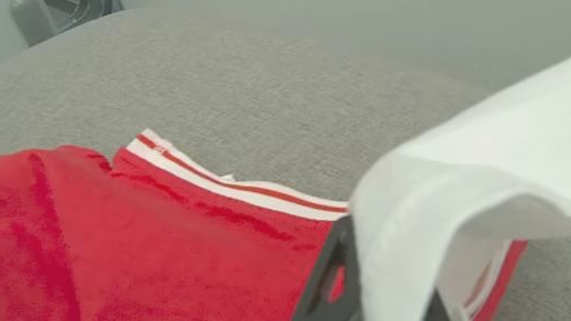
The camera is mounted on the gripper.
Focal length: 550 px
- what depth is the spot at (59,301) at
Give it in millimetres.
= 204
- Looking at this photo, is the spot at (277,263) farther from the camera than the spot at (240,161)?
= No.
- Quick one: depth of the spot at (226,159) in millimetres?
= 303
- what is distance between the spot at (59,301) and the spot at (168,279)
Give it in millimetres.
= 39
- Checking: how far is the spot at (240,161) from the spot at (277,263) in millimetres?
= 99
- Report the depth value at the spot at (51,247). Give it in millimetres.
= 219
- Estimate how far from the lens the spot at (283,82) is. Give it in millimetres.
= 363
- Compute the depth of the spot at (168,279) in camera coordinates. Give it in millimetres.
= 203
